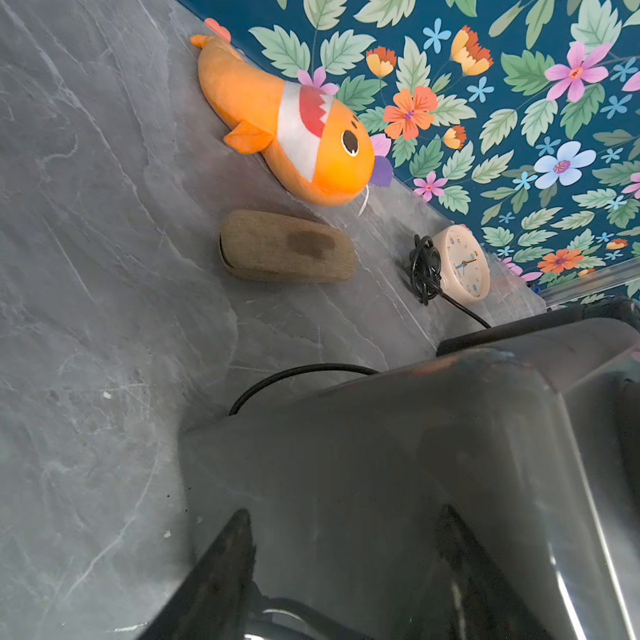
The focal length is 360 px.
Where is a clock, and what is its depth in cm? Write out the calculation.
Position in the image: (462, 258)
Endpoints: (455, 224), (469, 303)
Size in the image = √((469 - 455)² + (303 - 224)²) = 80 px
Actual size ≈ 13.1 cm
Depth = focal length × actual size / size in the image = 360 × 13.1 / 80 = 59.0 cm
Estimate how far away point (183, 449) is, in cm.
26.3
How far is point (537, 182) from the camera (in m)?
0.621
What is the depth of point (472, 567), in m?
0.071
